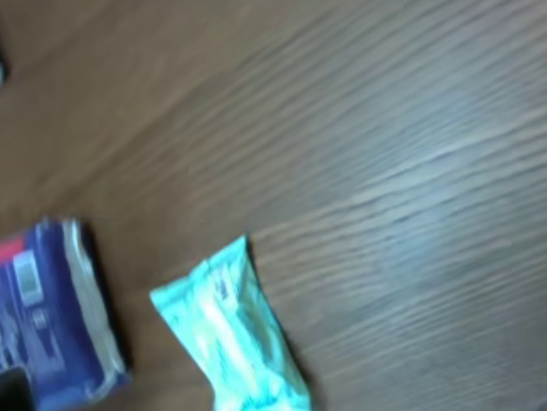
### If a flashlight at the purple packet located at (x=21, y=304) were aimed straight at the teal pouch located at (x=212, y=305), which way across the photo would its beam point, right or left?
right

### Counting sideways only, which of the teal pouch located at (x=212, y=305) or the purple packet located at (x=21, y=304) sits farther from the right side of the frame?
the purple packet

